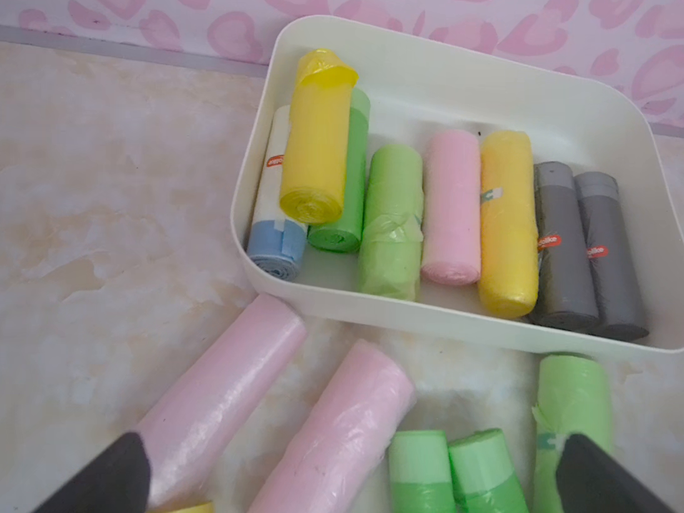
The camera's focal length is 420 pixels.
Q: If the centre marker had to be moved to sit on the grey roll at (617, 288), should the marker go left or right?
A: right
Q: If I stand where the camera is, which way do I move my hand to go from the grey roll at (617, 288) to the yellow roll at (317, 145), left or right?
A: left
